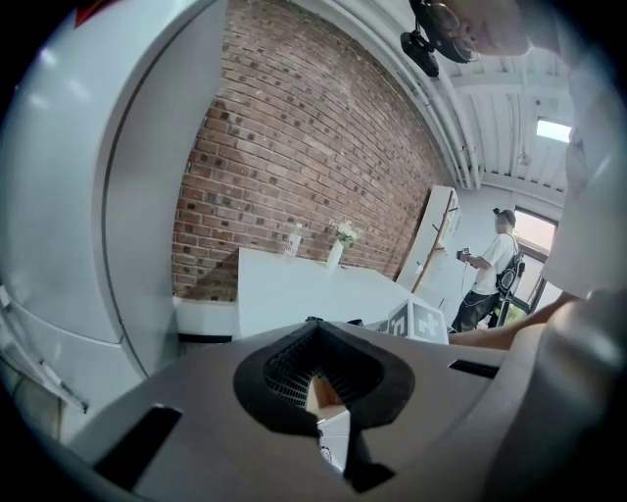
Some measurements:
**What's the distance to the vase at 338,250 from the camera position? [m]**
Somewhere near 0.911 m.

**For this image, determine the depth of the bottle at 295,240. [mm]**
About 779 mm.

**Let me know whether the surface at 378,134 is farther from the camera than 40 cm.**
yes

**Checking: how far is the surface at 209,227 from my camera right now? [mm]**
653 mm from the camera.

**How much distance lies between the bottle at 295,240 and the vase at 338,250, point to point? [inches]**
Looks like 11.3 in.

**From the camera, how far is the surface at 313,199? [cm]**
Its depth is about 87.0 cm.

